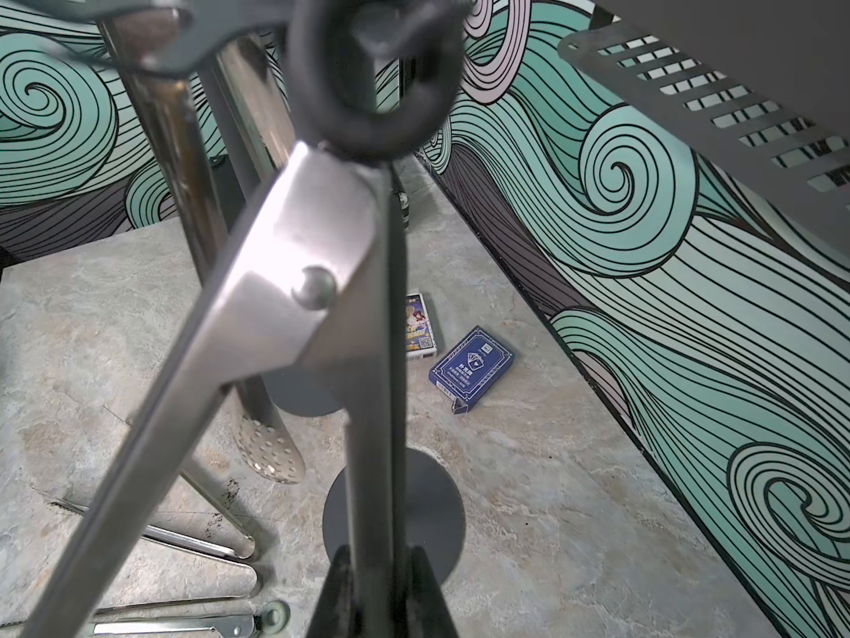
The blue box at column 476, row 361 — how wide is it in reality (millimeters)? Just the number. 64
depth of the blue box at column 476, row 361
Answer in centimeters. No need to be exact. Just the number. 48
